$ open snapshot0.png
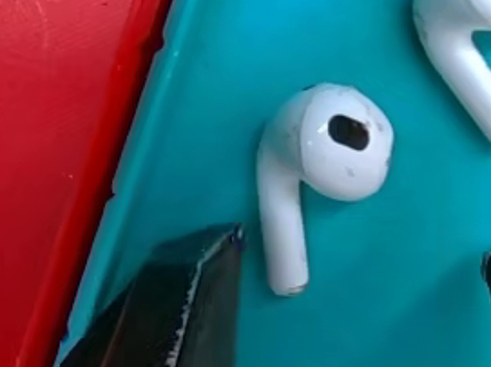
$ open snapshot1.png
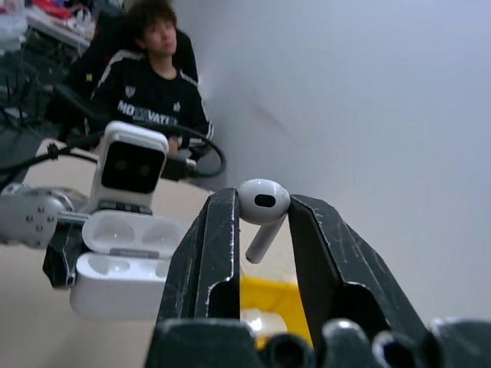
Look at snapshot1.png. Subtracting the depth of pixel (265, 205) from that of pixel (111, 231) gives 4.9 cm.
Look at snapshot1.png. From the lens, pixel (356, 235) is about 7.0 cm away.
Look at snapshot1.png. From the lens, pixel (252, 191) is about 9.9 cm away.
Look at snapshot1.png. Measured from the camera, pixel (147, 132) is 21.8 cm away.
